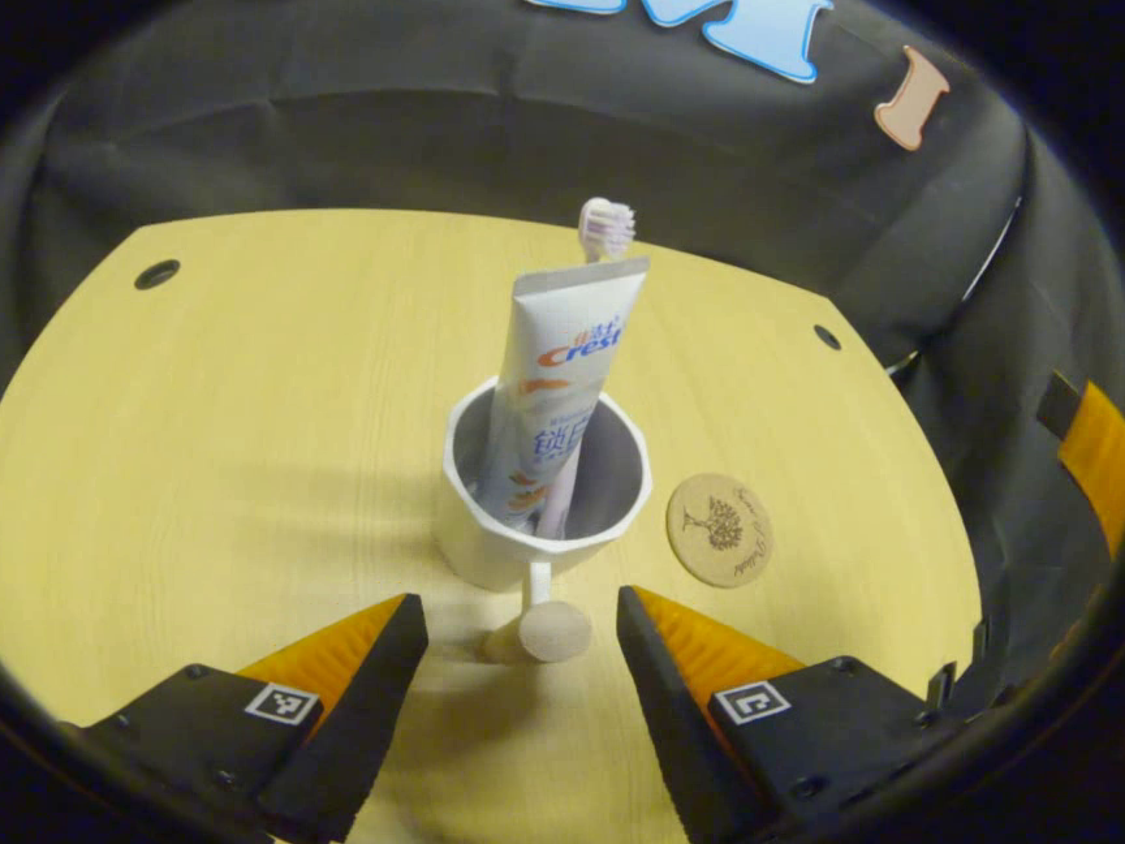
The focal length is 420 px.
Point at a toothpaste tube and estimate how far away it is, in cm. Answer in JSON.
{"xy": [574, 300], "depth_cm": 11.2}
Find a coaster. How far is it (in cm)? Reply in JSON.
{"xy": [719, 528], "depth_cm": 28.3}
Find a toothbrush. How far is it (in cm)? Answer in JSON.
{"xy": [604, 219], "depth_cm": 12.2}
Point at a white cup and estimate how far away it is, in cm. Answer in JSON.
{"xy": [488, 551], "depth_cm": 16.1}
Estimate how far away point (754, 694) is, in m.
0.061
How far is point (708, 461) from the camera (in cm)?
32.5
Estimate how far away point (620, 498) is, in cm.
18.1
